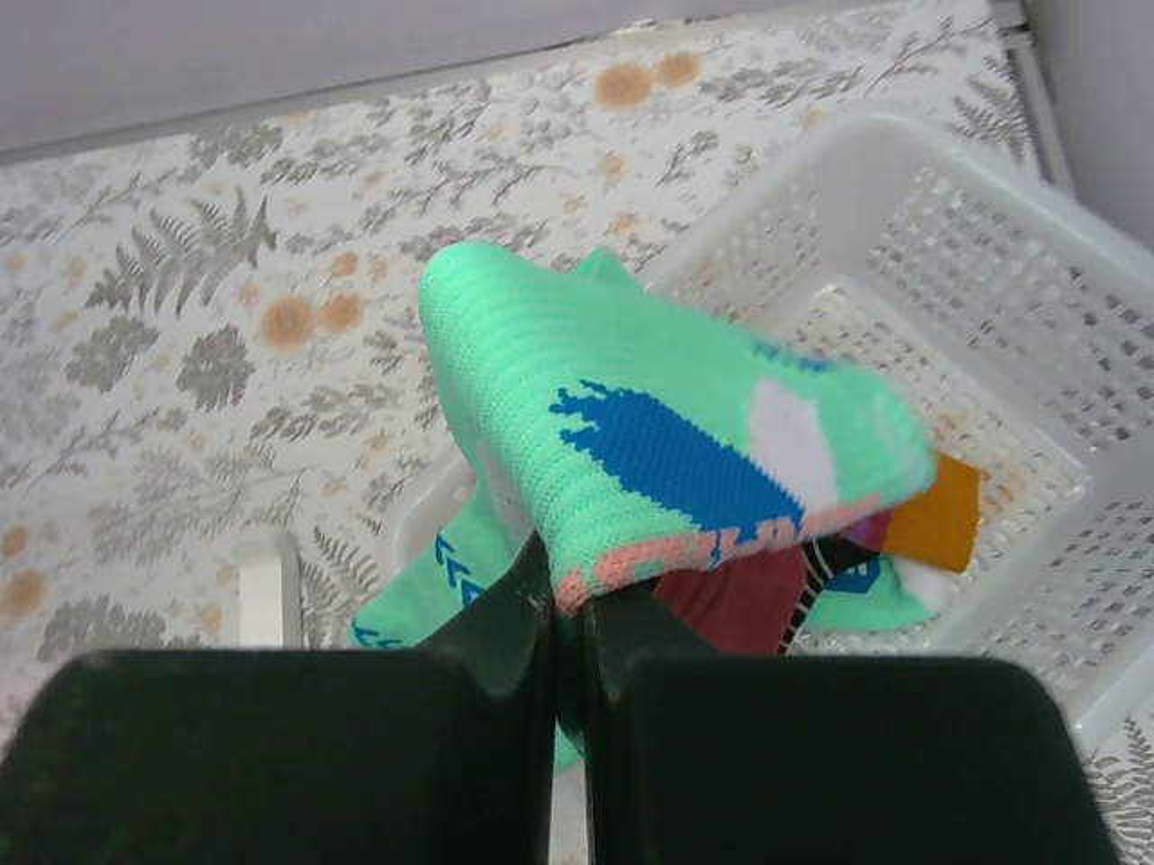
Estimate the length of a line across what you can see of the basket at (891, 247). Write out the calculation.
Real span ≈ 29.7 cm
Edge pixels: (835, 118), (1096, 746)
Apparent span = sqrt((1096 - 835)^2 + (746 - 118)^2) = 680 px
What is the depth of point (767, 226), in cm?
36.5
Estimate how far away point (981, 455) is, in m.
0.393
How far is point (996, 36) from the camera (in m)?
0.472
